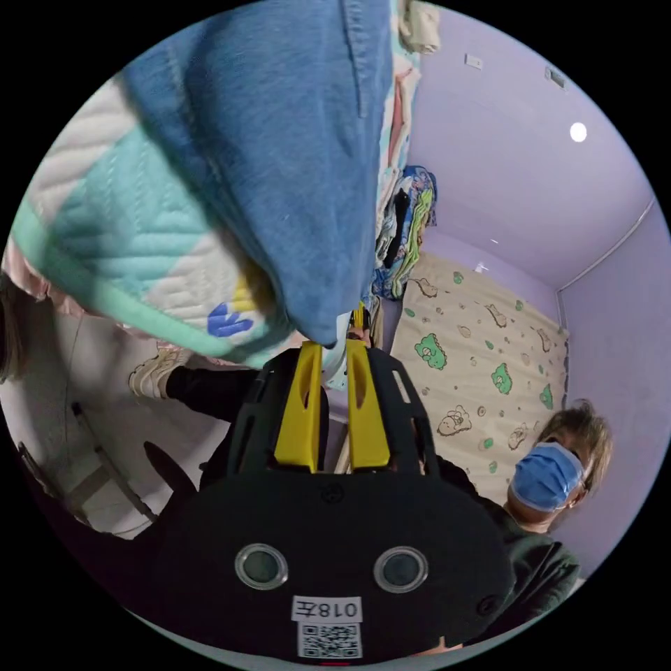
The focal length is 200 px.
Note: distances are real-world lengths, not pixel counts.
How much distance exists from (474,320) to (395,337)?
2.749 ft

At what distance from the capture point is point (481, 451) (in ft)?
4.331

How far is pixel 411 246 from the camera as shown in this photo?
1260 mm

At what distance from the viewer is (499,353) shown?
1.512m

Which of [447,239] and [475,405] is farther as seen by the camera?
[447,239]

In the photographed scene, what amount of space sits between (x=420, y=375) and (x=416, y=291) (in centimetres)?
76.9

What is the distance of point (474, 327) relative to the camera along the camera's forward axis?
158.4 centimetres

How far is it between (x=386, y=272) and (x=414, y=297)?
0.451 metres

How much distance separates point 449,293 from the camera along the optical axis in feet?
5.610

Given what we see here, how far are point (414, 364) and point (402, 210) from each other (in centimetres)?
117.4

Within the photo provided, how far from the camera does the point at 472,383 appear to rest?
4.868ft

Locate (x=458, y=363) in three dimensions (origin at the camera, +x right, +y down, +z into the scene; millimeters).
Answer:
(1063, 186, 1527)

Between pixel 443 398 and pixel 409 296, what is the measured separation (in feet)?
3.110

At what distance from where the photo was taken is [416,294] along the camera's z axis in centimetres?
170.7

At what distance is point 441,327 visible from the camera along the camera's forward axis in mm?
1593

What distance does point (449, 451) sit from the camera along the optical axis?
4.487 ft

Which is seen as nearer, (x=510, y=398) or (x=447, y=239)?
(x=510, y=398)

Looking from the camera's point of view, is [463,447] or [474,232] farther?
[474,232]

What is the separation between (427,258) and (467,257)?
2.023 feet

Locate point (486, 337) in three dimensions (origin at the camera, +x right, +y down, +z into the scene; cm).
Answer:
(141.7, -3.6, 155.2)

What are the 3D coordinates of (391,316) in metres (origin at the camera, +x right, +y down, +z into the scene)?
(0.496, -0.227, 1.749)
